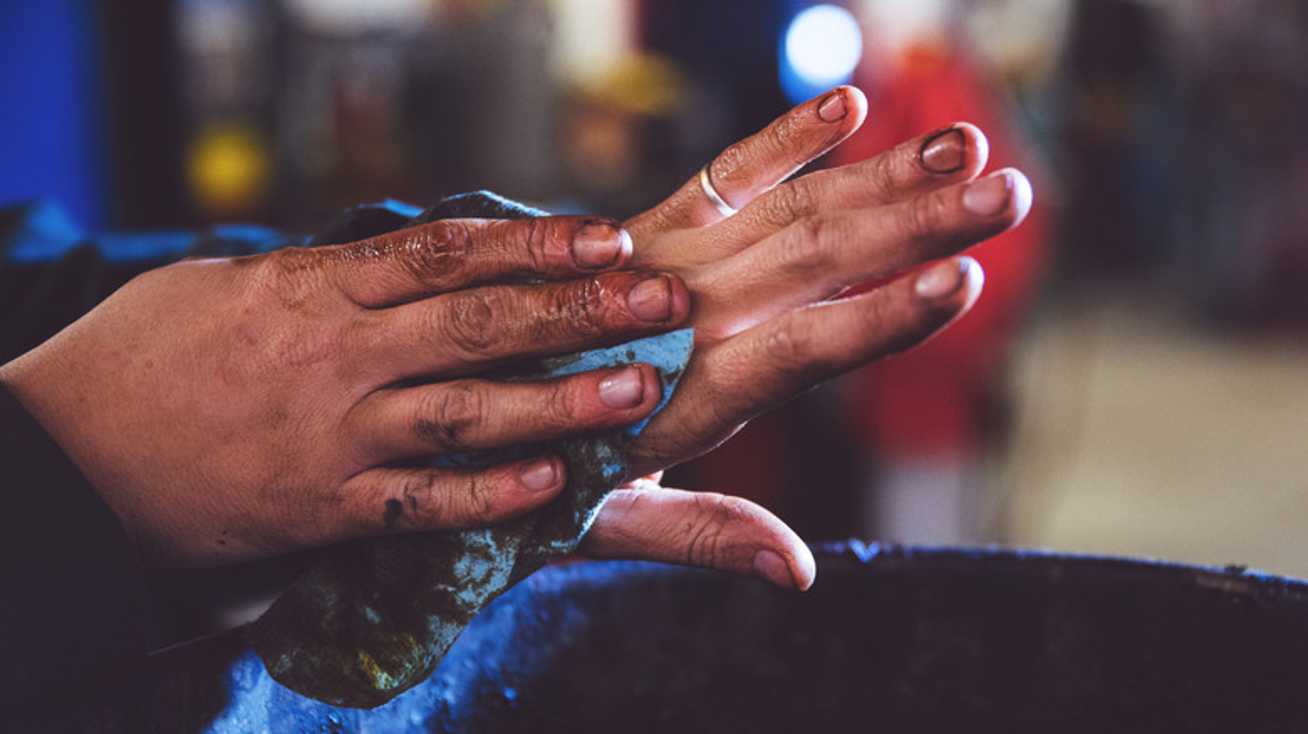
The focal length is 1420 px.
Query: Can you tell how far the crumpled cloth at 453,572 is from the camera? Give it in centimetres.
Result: roughly 38.1 cm
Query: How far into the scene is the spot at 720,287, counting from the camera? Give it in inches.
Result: roughly 15.7 in
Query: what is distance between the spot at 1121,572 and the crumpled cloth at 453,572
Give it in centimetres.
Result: roughly 20.3 cm
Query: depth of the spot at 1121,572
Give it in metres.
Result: roughly 0.432 m
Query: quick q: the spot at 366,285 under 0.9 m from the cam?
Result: yes
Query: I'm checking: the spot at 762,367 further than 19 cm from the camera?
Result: yes
